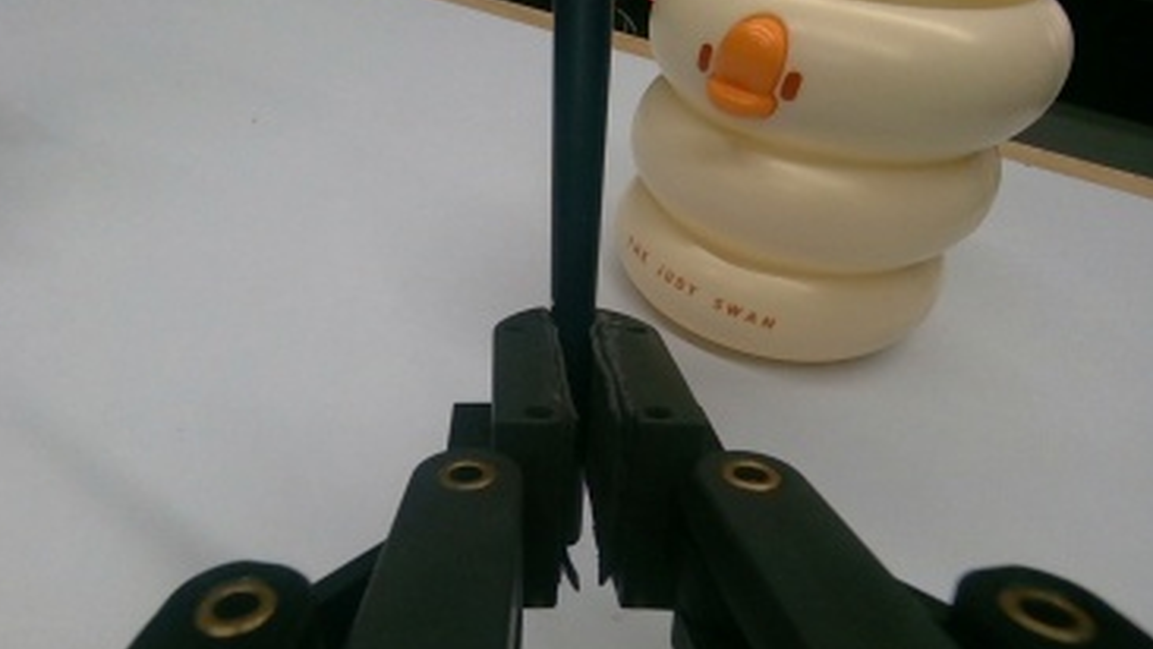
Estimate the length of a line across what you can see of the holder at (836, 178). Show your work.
Real span ~ 9.3 cm
Edge pixels: (641, 168), (1000, 168)
Span in pixels = 1000 - 641 = 359 px
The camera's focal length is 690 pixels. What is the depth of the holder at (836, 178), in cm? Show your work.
Depth = focal length * real span / span in pixels = 690 * 9.3 / 359 = 17.9 cm
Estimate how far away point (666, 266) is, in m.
0.199
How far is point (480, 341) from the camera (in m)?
0.208
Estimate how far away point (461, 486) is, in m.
0.065
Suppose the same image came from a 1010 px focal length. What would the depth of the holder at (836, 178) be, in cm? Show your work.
Depth = focal length * real span / span in pixels = 1010 * 9.3 / 359 = 26.2 cm
